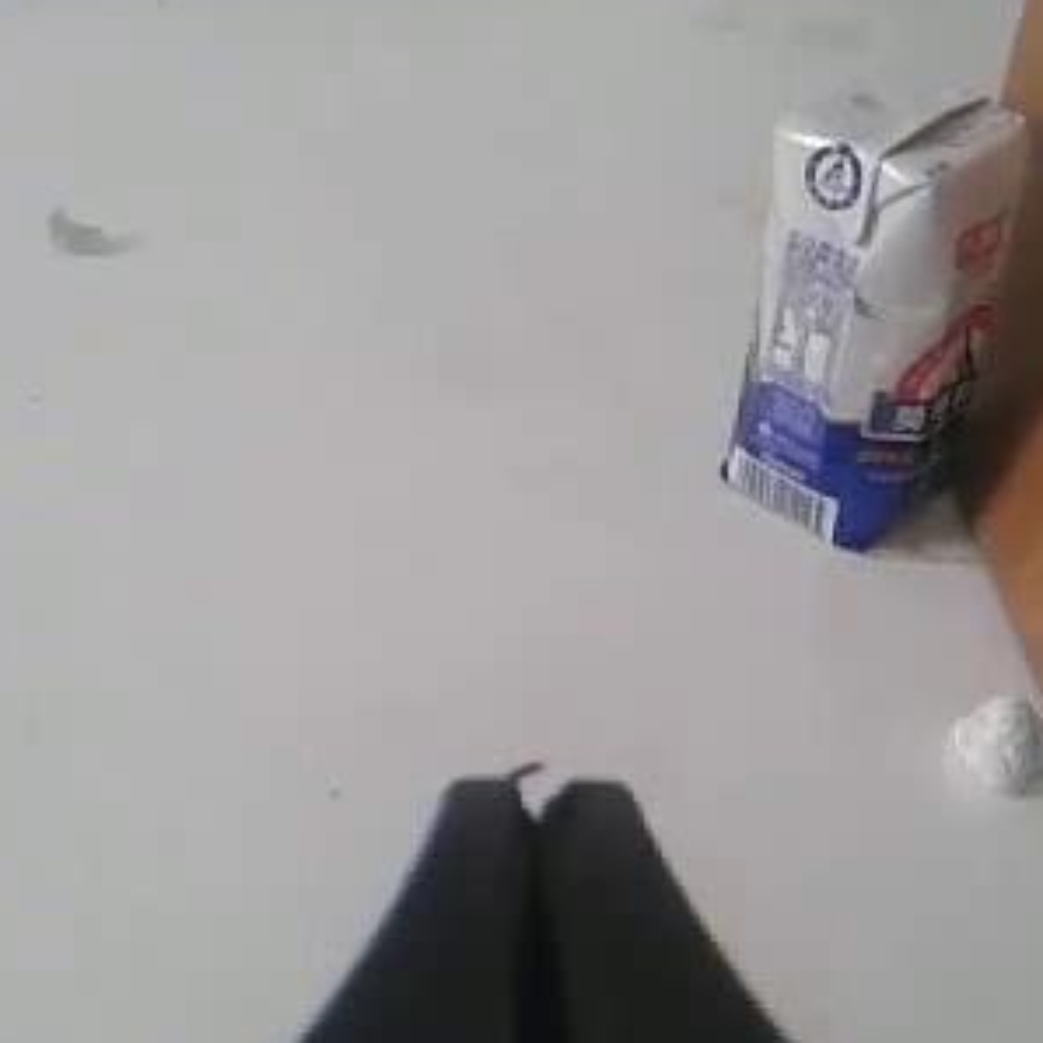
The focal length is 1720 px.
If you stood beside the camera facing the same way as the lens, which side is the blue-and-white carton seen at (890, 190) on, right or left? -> right
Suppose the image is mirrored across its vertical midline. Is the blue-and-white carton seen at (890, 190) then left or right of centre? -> left
